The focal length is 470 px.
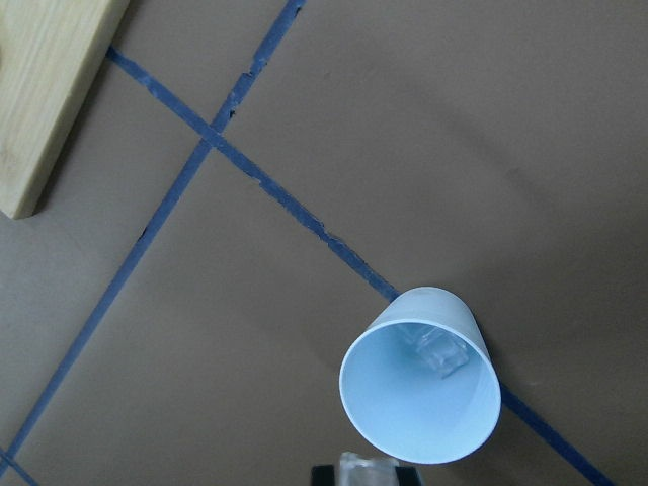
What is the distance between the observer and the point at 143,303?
1.203ft

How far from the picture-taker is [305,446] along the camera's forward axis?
35.3cm

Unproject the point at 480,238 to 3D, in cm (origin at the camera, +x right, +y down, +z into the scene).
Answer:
(9.3, -0.2, 28.2)

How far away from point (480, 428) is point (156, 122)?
279 mm

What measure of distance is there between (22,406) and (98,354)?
11.7cm

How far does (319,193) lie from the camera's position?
305mm

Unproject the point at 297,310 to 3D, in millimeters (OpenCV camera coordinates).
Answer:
(-20, 48, 329)

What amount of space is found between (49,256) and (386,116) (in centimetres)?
29.6

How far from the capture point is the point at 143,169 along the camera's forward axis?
339mm

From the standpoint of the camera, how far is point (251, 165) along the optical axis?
0.314m

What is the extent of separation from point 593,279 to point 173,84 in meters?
0.292

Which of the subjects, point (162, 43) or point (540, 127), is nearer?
point (540, 127)

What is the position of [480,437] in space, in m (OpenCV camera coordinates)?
(0.071, 0.090, 0.214)

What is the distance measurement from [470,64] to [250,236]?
176 mm

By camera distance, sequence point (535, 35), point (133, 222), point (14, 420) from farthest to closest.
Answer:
point (14, 420) > point (133, 222) > point (535, 35)

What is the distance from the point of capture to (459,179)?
278 millimetres

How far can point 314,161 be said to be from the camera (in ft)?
0.988

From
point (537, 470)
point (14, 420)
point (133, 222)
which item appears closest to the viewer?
point (537, 470)

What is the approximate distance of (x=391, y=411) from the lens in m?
0.257

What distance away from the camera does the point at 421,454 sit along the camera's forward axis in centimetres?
23.3

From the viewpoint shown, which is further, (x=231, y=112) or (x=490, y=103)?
(x=231, y=112)

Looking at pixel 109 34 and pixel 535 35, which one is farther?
pixel 109 34
